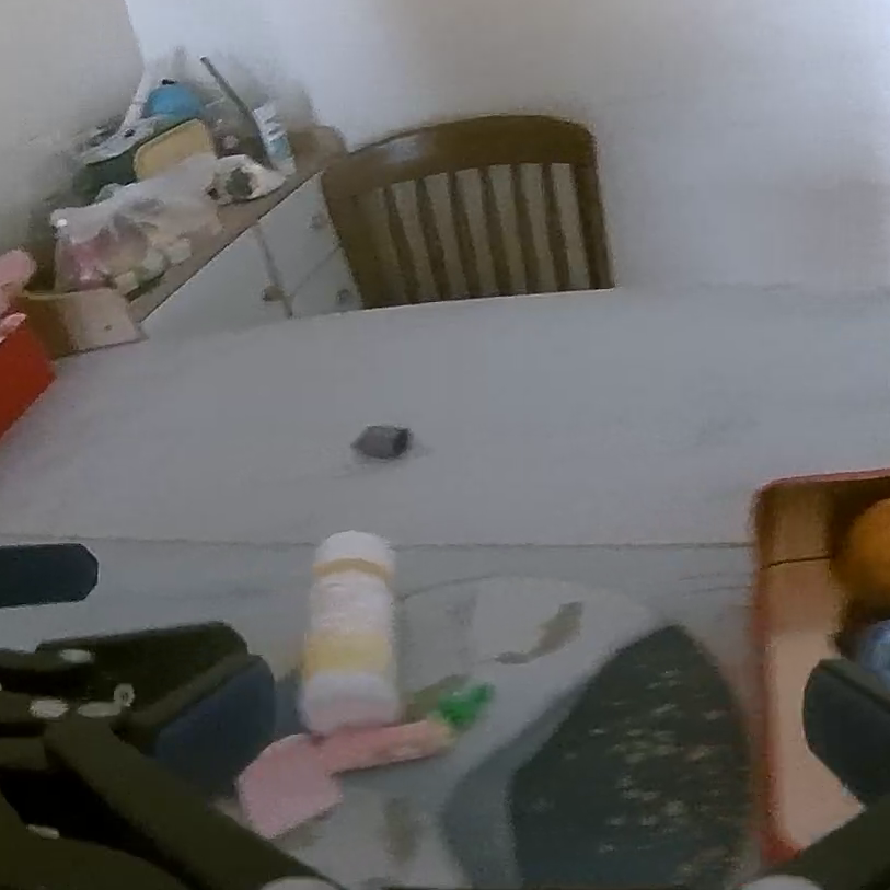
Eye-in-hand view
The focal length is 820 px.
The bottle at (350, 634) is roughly 4.1 cm across.
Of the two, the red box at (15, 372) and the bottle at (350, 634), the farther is the red box.
